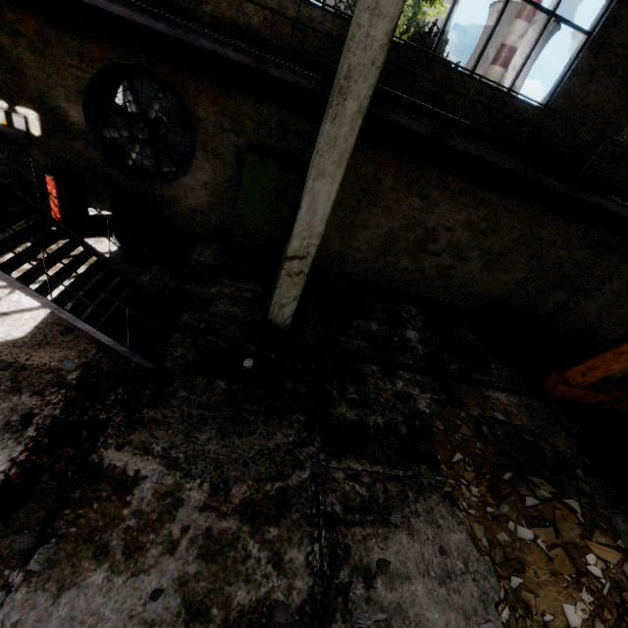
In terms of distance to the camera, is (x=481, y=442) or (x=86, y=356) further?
(x=481, y=442)

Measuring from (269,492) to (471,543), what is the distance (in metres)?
2.73

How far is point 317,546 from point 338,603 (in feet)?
1.70

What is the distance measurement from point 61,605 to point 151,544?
0.71 metres

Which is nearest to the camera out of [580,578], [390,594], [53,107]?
[390,594]

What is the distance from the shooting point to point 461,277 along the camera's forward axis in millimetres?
9156

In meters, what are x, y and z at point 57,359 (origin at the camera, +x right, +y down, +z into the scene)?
(-3.47, 0.62, 4.25)

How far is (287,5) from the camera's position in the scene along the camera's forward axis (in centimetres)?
559

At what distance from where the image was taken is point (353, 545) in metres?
3.63

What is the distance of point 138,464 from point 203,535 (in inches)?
42.4

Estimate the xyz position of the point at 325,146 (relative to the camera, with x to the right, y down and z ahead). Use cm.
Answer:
(15, -228, 428)

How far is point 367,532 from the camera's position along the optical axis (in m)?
3.78

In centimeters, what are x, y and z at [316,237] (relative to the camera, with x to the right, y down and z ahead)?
(4, -123, 507)

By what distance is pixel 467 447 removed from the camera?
5238mm

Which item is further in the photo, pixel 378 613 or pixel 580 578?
pixel 580 578

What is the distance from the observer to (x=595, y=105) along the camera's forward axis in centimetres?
669

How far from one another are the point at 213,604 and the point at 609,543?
4.76m

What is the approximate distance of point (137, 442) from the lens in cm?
376

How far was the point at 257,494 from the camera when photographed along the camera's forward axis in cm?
373

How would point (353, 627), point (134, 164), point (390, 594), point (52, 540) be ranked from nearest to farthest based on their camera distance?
point (52, 540) < point (353, 627) < point (390, 594) < point (134, 164)

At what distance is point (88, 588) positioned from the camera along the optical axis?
2713 millimetres

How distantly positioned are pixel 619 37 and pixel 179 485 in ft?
34.9

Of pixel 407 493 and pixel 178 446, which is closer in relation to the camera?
pixel 178 446
